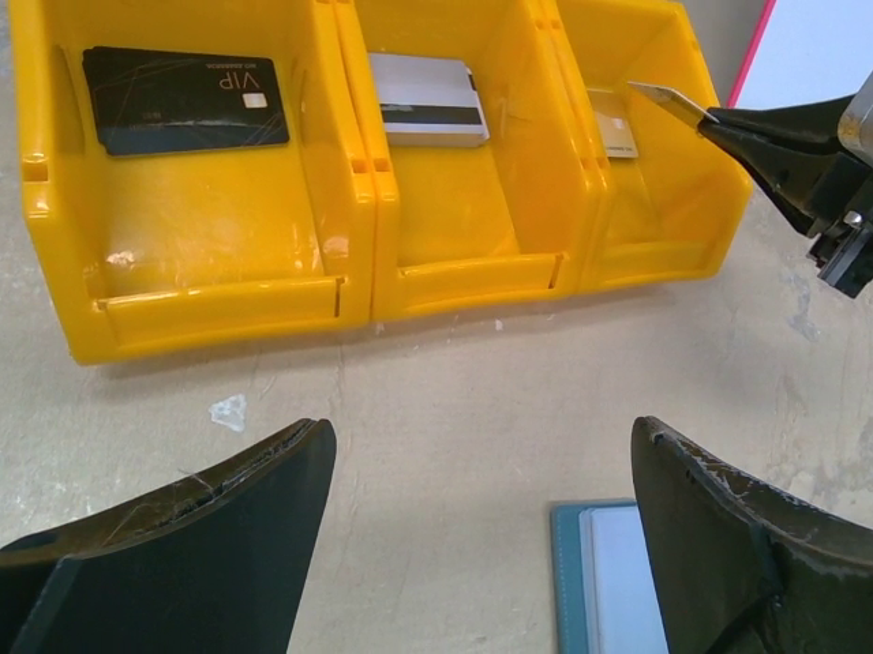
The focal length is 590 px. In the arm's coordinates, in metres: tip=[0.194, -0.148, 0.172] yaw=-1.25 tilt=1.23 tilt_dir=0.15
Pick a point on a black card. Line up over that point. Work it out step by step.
Black card: at (178, 102)
Going straight down, the gripper lands at: (352, 489)
Error right in the image ≈ -0.109 m
Error up in the image ≈ 0.186 m
Image right, in the arm's axes = (cos(yaw), sin(yaw)) = (cos(-1.25), sin(-1.25)) = (0.315, -0.949)
Image up, in the arm's axes = (-sin(yaw), cos(yaw)) = (0.949, 0.315)
Move = error right × image right + error up × image up = -0.109 × (0.315, -0.949) + 0.186 × (0.949, 0.315) = (0.142, 0.162) m
Target = tip + move = (0.194, -0.148) + (0.142, 0.162) = (0.336, 0.014) m
Length of the move = √(0.142² + 0.162²) = 0.215 m
Lined up before moving (within 0.02 m)? 0.215 ≥ 0.02, so no
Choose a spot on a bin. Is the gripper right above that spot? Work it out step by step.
Bin: at (206, 245)
Going straight down, the gripper lands at: (352, 489)
Error right in the image ≈ -0.083 m
Error up in the image ≈ 0.112 m
Image right, in the arm's axes = (cos(yaw), sin(yaw)) = (cos(-1.25), sin(-1.25)) = (0.315, -0.949)
Image up, in the arm's axes = (-sin(yaw), cos(yaw)) = (0.949, 0.315)
Move = error right × image right + error up × image up = -0.083 × (0.315, -0.949) + 0.112 × (0.949, 0.315) = (0.080, 0.114) m
Target = tip + move = (0.194, -0.148) + (0.080, 0.114) = (0.274, -0.034) m
Length of the move = √(0.080² + 0.114²) = 0.139 m
Lined up (within 0.02 m)? 0.139 ≥ 0.02, so no
